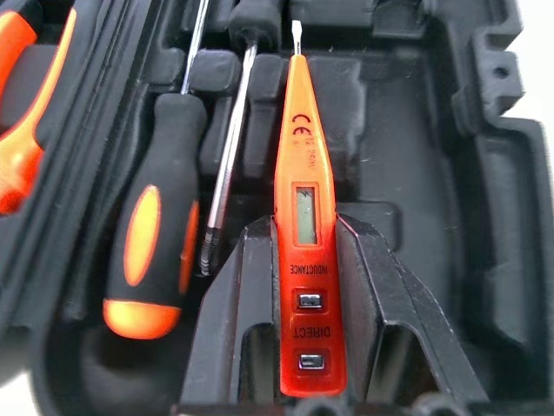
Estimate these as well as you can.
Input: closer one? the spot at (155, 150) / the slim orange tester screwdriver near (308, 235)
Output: The slim orange tester screwdriver near (308, 235).
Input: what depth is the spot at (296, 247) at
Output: 89 millimeters.
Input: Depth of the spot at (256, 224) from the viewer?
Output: 91 millimeters.
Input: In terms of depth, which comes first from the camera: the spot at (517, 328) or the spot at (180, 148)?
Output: The spot at (517, 328).
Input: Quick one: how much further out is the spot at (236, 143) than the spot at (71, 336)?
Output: 22 millimeters.
